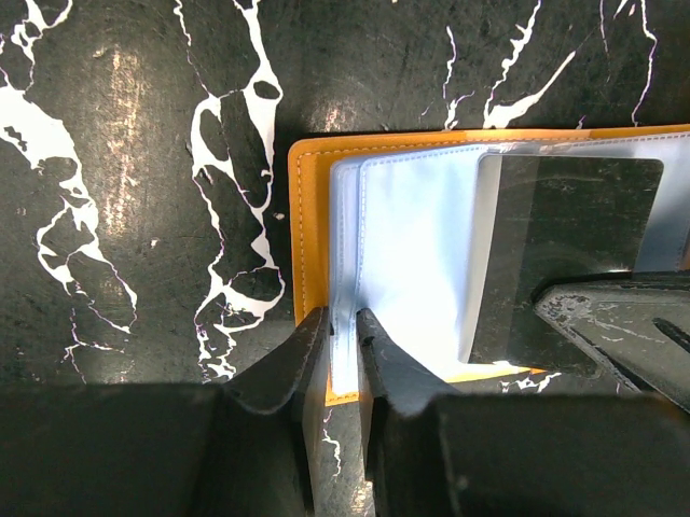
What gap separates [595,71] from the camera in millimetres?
137

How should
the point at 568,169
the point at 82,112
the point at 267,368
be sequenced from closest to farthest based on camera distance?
1. the point at 267,368
2. the point at 82,112
3. the point at 568,169

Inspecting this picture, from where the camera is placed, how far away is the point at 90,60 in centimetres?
10.7

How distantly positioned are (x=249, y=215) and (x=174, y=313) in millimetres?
43

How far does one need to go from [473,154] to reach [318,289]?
2.65 inches

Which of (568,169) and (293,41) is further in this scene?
(568,169)

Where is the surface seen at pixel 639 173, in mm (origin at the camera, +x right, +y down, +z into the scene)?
(98, -30, 139)

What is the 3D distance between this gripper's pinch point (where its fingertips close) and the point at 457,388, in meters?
0.072

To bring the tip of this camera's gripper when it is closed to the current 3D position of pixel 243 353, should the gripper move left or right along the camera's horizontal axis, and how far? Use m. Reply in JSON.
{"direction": "left", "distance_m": 0.036}

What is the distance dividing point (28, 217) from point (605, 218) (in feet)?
0.593

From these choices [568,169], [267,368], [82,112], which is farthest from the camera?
[568,169]

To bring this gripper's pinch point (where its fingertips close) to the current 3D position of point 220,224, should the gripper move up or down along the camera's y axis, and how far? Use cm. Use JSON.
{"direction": "up", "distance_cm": 3.1}

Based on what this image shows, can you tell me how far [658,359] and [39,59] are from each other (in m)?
0.201

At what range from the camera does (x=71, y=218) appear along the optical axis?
0.399ft

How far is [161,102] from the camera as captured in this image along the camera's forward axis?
11.4cm

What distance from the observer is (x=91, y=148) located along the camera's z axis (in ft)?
0.378

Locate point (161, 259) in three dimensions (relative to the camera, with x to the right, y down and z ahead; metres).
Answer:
(-0.059, -0.001, 0.132)

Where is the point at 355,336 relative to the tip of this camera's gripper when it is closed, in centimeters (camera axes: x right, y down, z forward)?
(0.5, 0.8, 0.5)

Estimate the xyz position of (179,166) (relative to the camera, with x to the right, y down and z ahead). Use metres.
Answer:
(-0.049, -0.028, 0.122)

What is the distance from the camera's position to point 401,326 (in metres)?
0.156

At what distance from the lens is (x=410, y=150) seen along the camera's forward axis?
130 millimetres

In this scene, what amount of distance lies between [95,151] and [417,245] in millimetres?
101

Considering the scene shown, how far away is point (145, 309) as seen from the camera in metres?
0.138

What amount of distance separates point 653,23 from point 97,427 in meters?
0.181

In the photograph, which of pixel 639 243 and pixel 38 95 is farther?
pixel 639 243

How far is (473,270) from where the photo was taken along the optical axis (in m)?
0.150
